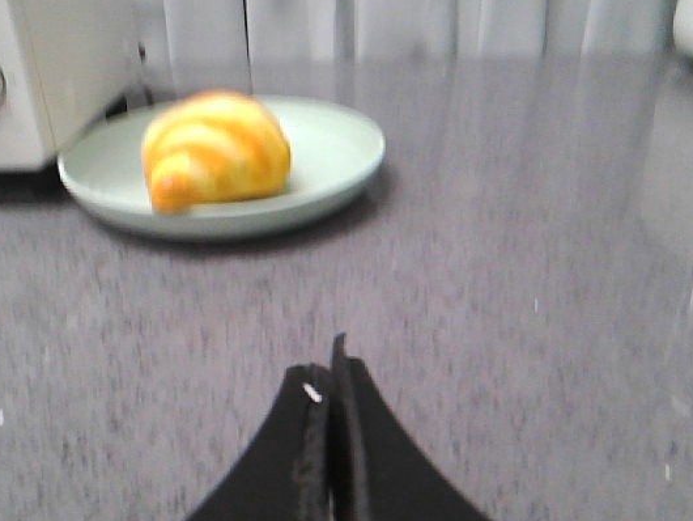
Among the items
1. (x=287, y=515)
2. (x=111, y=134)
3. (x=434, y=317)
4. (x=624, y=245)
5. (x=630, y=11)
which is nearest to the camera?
(x=287, y=515)

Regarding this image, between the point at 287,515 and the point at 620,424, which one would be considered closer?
the point at 287,515

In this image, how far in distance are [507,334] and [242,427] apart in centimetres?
11.6

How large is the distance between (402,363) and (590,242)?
0.143m

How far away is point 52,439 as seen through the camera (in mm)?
219

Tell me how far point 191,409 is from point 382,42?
57.9cm

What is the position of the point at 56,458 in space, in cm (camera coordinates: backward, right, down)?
(-21.1, -9.5, 6.5)

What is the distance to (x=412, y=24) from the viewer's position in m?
0.711

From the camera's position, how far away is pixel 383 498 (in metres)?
0.074

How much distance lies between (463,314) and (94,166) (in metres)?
0.247

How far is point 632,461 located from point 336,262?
0.159 metres

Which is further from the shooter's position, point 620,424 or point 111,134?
point 111,134

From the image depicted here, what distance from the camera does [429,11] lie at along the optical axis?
707 millimetres

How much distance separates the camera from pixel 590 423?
0.741 feet

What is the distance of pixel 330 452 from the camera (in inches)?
3.88

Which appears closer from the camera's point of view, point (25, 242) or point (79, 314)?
point (79, 314)

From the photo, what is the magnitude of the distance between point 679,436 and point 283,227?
0.196m

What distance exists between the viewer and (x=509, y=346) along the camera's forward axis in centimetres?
26.3

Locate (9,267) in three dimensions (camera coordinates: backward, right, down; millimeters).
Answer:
(-321, -171, 4)

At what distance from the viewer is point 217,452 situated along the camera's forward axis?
0.214 metres

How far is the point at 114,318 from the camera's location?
28.1 cm

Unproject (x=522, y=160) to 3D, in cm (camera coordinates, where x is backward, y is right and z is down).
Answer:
(-44.6, 12.0, -6.9)

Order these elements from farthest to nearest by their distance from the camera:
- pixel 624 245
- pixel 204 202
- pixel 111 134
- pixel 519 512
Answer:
pixel 111 134 → pixel 624 245 → pixel 204 202 → pixel 519 512
